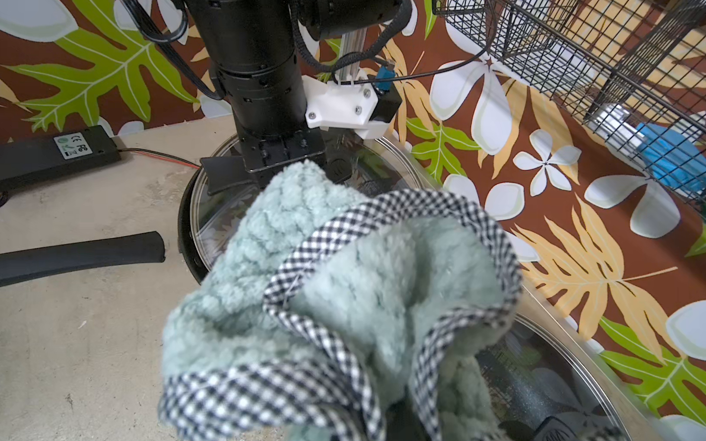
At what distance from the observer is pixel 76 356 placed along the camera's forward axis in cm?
32.3

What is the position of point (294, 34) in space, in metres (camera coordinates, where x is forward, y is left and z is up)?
(0.195, 0.037, 0.113)

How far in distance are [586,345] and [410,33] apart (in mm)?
623

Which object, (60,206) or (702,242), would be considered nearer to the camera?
(702,242)

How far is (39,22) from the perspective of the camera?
0.41 m

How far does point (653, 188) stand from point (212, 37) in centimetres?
49.9

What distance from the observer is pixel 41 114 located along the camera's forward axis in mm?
475

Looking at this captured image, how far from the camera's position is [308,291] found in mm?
79

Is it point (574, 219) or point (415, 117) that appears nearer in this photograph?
point (574, 219)

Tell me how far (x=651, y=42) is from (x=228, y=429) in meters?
0.49

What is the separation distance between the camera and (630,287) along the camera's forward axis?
404 millimetres

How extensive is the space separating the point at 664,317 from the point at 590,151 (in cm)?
24.2

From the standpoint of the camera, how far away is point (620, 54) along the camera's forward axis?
336mm

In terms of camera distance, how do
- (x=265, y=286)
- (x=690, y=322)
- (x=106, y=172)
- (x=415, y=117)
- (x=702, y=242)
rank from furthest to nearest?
(x=415, y=117)
(x=106, y=172)
(x=690, y=322)
(x=702, y=242)
(x=265, y=286)

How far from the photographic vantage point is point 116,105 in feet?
1.72

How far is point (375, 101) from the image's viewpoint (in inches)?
10.49

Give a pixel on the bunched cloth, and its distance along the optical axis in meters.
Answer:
(338,307), 0.077 meters

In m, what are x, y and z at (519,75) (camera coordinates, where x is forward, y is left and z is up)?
(0.425, -0.249, 0.201)
